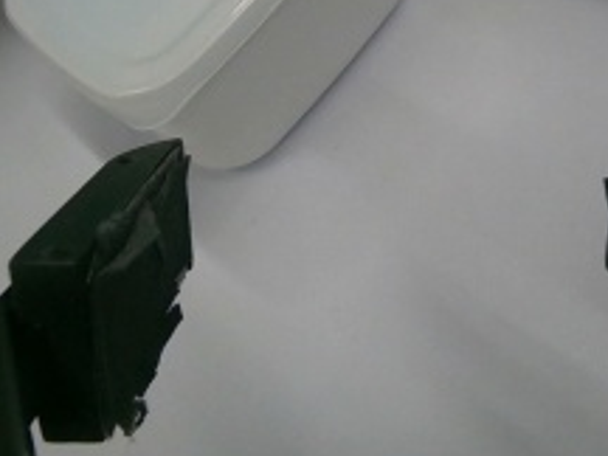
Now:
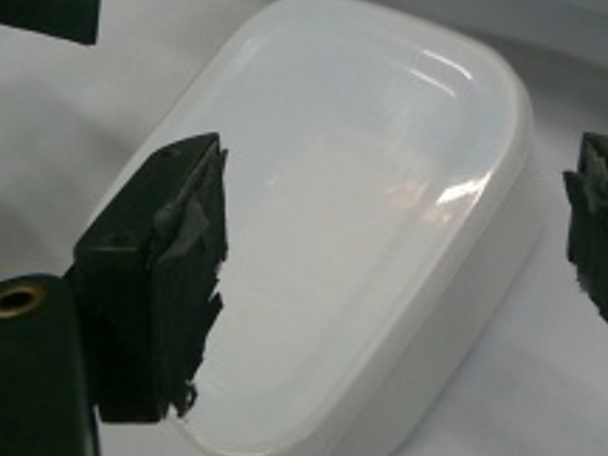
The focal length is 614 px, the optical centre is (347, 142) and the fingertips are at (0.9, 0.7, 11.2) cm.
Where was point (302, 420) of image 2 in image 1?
[174, 65]
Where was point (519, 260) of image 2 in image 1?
[383, 12]
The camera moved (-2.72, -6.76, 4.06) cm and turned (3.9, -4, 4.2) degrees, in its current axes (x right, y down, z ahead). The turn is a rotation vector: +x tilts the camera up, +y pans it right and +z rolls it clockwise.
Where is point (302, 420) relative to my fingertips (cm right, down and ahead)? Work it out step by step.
Match in image 1: (174, 65)
Lens distortion: small
Without the rotation = (174, 65) rotated by (-3.9, 4, -4.2) degrees = (217, 119)
Parallax in y = 119 − 420 = -301 px
Pixels from centre = 119 − 142 = -23 px
Depth = (focal length × move down − pixels from centre × move ahead) ÷ parallax = (614 × (-6.76) − (-23) × 4.06) ÷ (-301) = (-4150.64 − (-93.38)) ÷ (-301) = -4057.26 ÷ (-301) = 13.5 cm
Right of the camera = (x − centre x) × depth ÷ focal length = (302 − 347) × 13.5 ÷ 614 = -1.0 cm
Down from the camera = (y − centre y) × depth ÷ focal length = (420 − 142) × 13.5 ÷ 614 = 6.1 cm
Offset = (right, down, depth) − fingertips = (-1.0, 6.1, 13.5) − (0.9, 0.7, 11.2) = (-1.9, 5.4, 2.3) cm
If I closed now, would that point be between the fingertips? no
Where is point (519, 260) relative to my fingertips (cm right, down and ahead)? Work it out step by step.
Match in image 1: (383, 12)
Lens distortion: small
Without the rotation = (383, 12) rotated by (-3.9, 4, -4.2) degrees = (417, 51)
Parallax in y = 51 − 260 = -209 px
Pixels from centre = 51 − 142 = -91 px
Depth = (focal length × move down − pixels from centre × move ahead) ÷ parallax = (614 × (-6.76) − (-91) × 4.06) ÷ (-209) = (-4150.64 − (-369.46)) ÷ (-209) = -3781.18 ÷ (-209) = 18.1 cm
Right of the camera = (x − centre x) × depth ÷ focal length = (519 − 347) × 18.1 ÷ 614 = 5.1 cm
Down from the camera = (y − centre y) × depth ÷ focal length = (260 − 142) × 18.1 ÷ 614 = 3.5 cm
Offset = (right, down, depth) − fingertips = (5.1, 3.5, 18.1) − (0.9, 0.7, 11.2) = (4.2, 2.8, 6.9) cm
If I closed now, would that point be between the fingertips? no
